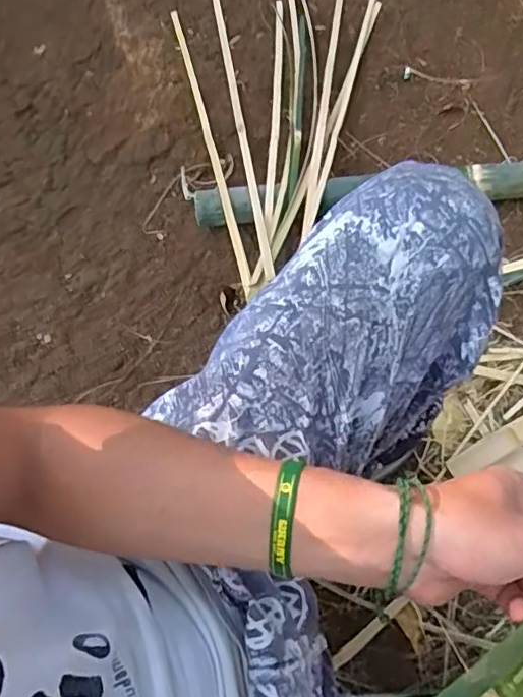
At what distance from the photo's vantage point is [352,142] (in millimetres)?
928

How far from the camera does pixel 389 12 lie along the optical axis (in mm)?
1026

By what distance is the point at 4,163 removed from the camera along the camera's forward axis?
3.398 feet

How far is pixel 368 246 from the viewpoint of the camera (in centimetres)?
36.9

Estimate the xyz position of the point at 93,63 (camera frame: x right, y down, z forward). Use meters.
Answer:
(-0.332, -0.563, 1.118)

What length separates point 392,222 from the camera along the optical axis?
36.3 centimetres

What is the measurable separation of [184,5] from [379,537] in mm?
1138

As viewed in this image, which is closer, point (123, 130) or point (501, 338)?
point (501, 338)

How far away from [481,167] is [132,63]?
70.2cm

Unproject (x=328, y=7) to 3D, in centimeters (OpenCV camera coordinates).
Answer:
(12.8, -65.7, 105.2)

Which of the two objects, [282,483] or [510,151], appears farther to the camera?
[510,151]

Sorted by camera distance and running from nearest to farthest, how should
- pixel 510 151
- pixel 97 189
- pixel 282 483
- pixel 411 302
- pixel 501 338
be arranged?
pixel 282 483 → pixel 411 302 → pixel 501 338 → pixel 510 151 → pixel 97 189

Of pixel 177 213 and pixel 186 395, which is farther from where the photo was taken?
pixel 177 213

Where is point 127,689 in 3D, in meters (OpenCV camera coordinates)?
(-0.075, 0.191, 0.364)

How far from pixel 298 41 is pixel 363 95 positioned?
17.5cm

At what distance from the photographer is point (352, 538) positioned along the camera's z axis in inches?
12.46

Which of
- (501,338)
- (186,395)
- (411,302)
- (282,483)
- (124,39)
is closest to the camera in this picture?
(282,483)

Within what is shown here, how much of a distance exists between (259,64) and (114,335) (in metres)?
0.554

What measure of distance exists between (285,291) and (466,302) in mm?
124

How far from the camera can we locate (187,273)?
34.90 inches

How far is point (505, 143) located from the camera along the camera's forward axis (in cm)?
89.1

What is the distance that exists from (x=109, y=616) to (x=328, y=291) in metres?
0.241

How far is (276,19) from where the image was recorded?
3.456ft
